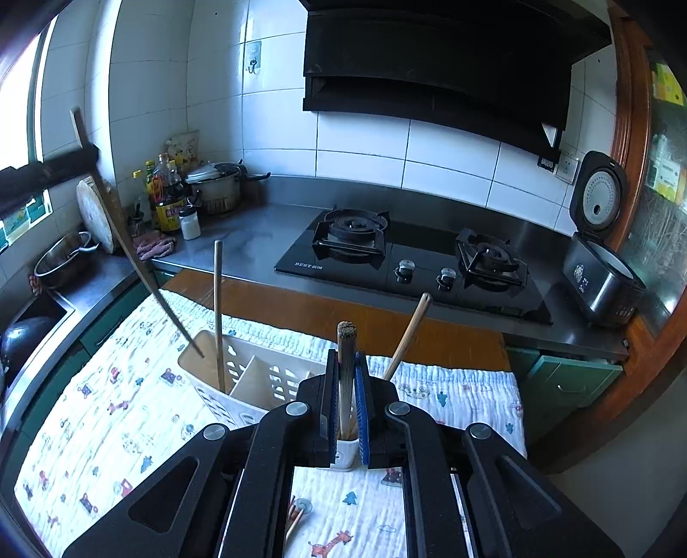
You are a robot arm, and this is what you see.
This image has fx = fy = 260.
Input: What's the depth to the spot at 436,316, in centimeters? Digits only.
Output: 55.3
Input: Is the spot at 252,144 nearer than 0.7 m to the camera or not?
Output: nope
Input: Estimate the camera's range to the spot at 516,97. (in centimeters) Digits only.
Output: 51.9
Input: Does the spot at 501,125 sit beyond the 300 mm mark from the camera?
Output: yep
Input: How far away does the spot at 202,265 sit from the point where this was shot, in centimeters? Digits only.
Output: 65.0
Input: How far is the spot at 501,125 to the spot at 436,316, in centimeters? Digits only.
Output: 67.6
